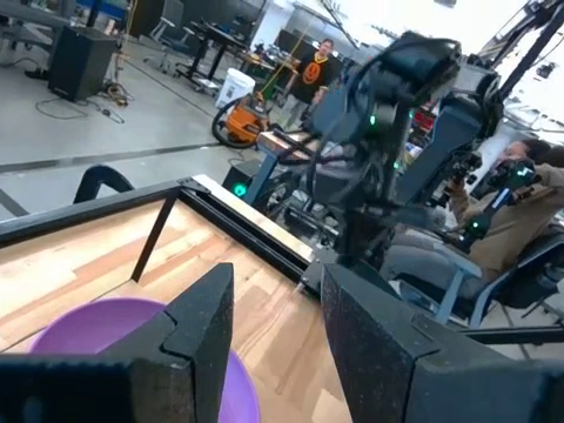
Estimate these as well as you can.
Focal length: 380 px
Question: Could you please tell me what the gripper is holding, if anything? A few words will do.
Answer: Nothing; it's empty

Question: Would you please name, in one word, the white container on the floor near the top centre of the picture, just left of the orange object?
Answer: Bucket

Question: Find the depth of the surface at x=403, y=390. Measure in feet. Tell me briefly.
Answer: That's 0.2 ft.

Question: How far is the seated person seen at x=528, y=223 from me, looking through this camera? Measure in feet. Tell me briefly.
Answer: It's roughly 5.8 ft from the lens.

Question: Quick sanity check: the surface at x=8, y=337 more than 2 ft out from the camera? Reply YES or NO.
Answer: NO

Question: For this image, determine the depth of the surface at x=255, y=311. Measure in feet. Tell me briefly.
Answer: 1.9 ft, roughly.

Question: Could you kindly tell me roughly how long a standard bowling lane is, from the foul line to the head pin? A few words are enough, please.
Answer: About 18 metres (60 feet)

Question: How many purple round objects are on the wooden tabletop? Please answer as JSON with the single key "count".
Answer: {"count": 1}

